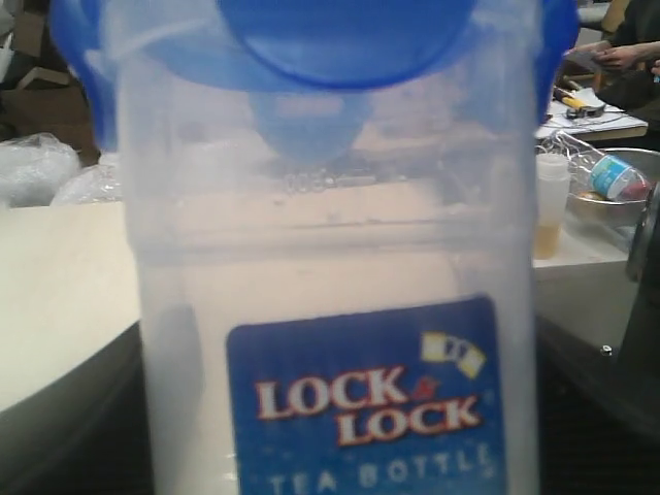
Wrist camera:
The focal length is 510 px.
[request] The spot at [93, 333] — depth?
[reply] 542 millimeters
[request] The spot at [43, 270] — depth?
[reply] 653 millimeters
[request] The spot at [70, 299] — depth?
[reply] 597 millimeters
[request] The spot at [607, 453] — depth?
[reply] 67 millimeters
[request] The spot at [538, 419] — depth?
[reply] 88 millimeters
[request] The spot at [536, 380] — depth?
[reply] 89 millimeters
